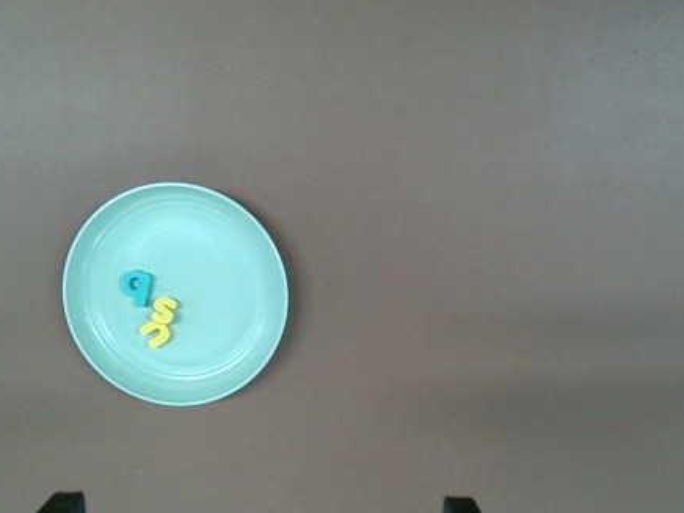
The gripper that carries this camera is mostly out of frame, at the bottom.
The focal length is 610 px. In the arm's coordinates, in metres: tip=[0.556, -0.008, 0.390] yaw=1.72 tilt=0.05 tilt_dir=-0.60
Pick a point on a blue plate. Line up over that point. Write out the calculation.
Blue plate: pixel (209, 256)
Going straight down, the gripper lands at: (307, 290)
Gap right in the picture ≈ -0.087 m
Gap up in the picture ≈ 0.033 m
Picture right, in the arm's axes = (cos(yaw), sin(yaw)) = (cos(1.72), sin(1.72)) = (-0.149, 0.989)
Picture up, in the arm's axes = (-sin(yaw), cos(yaw)) = (-0.989, -0.149)
Move = gap right × picture right + gap up × picture up = -0.087 × (-0.149, 0.989) + 0.033 × (-0.989, -0.149) = (-0.020, -0.091) m
Target = tip + move = (0.556, -0.008) + (-0.020, -0.091) = (0.536, -0.099) m
Length of the move = √((-0.020)² + (-0.091)²) = 0.093 m
Lined up before the move (within 0.02 m)? 0.093 ≥ 0.02, so no
